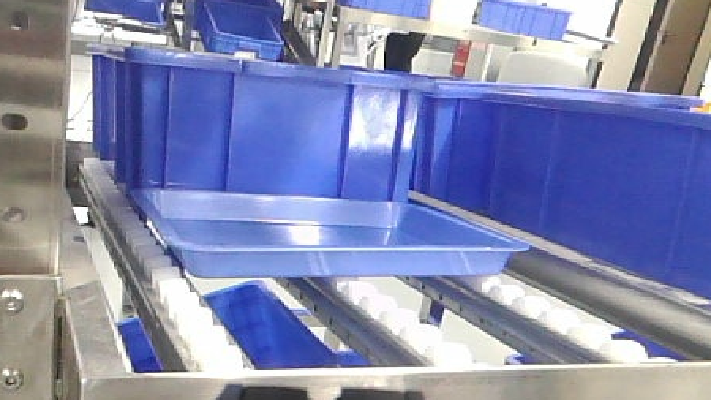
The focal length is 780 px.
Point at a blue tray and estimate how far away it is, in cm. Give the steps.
Location: (223, 233)
Endpoints: (158, 231), (516, 251)
Span in pixels = sqrt((516 - 158)^2 + (251 - 231)^2) = 359 px
Real span ≈ 33.6 cm
Depth = focal length * real span / span in pixels = 780 * 33.6 / 359 = 73.0 cm
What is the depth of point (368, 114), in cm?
87.5
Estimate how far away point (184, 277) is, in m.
0.588
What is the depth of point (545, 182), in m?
0.934
